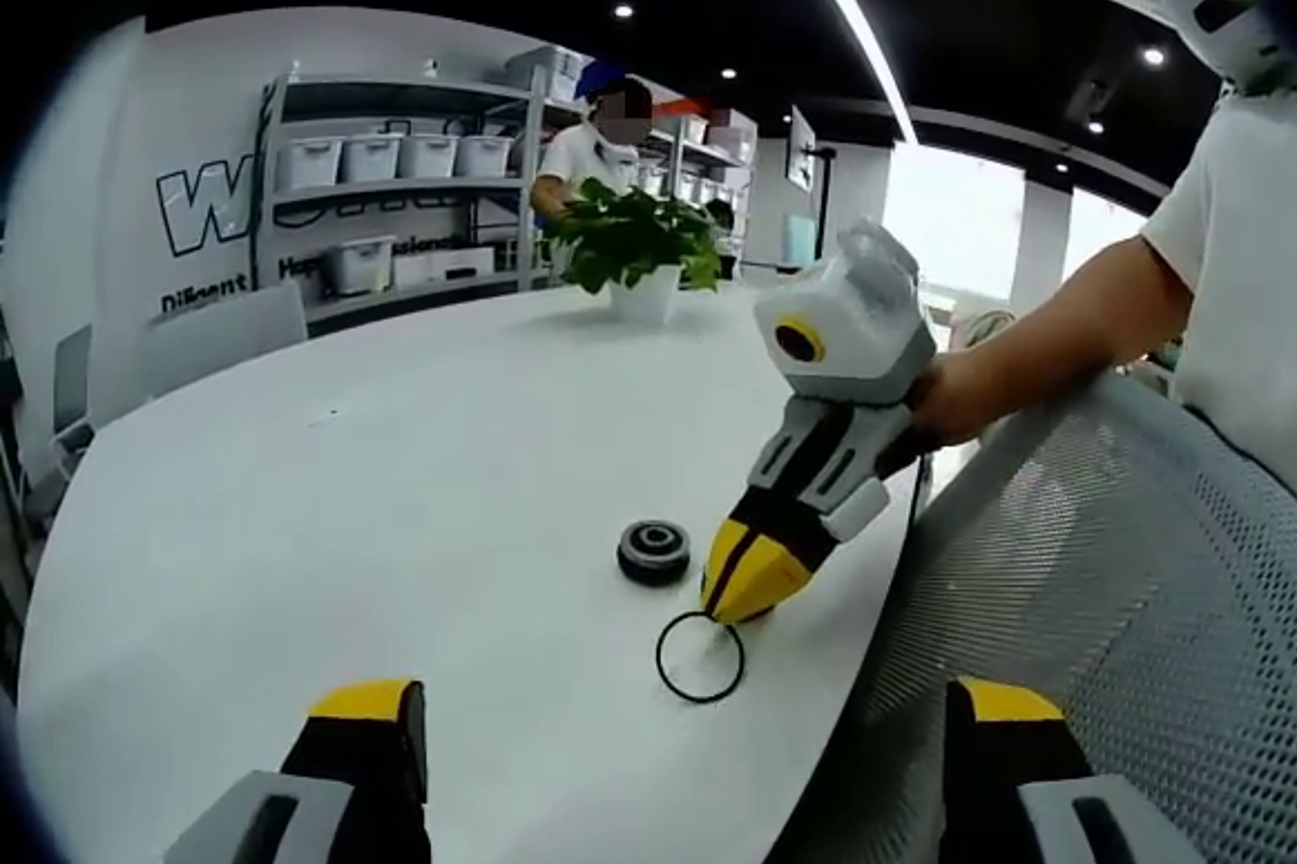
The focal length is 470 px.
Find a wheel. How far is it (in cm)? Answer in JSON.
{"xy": [652, 552], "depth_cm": 27.1}
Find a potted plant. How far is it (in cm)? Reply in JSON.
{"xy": [637, 237], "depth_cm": 81.6}
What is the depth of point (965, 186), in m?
4.291
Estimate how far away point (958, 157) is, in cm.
416.2
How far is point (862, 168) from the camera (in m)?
4.837
